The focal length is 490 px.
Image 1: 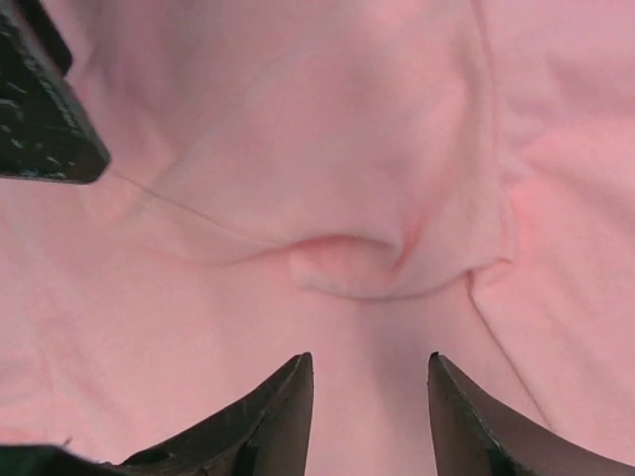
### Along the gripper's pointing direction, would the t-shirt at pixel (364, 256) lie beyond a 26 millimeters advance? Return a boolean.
True

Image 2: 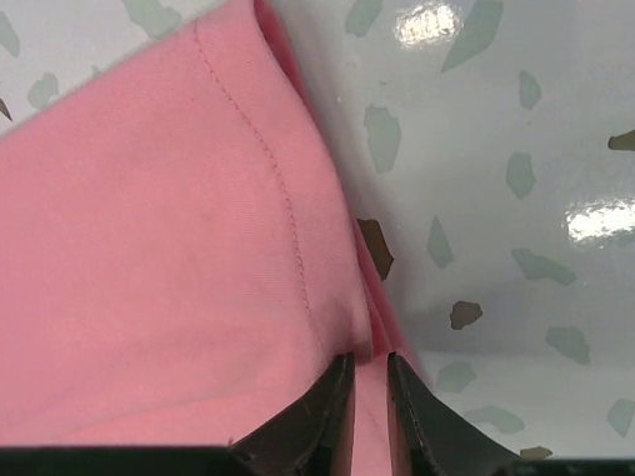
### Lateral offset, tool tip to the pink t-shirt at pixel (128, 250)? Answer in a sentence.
I'd say 81 millimeters left.

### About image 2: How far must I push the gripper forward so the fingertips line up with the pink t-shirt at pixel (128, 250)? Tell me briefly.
About 38 millimeters, forward only.

